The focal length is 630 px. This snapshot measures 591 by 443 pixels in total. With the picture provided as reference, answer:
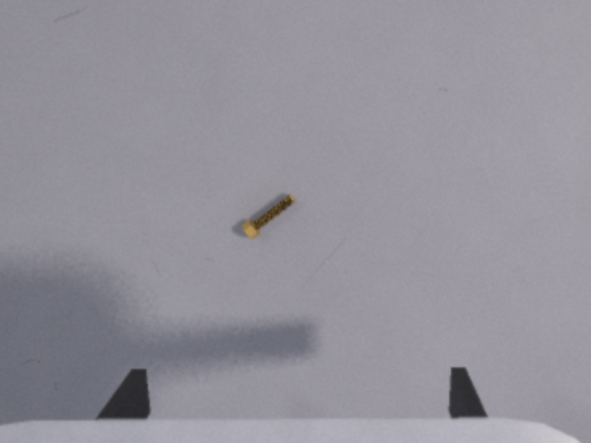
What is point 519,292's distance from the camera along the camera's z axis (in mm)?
190

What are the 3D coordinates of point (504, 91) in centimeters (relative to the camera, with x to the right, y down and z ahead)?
(5.8, -3.6, 17.6)

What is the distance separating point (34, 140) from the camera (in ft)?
0.63

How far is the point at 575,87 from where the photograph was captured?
174 mm

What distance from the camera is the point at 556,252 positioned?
0.610ft

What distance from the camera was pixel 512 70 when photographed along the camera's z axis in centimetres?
17.5

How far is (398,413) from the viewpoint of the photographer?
0.20 metres

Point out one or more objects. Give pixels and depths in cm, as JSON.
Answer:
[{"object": "bolt", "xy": [266, 218], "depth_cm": 18.8}]

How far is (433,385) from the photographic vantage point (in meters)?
0.20

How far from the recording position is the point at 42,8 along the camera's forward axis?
0.18 m
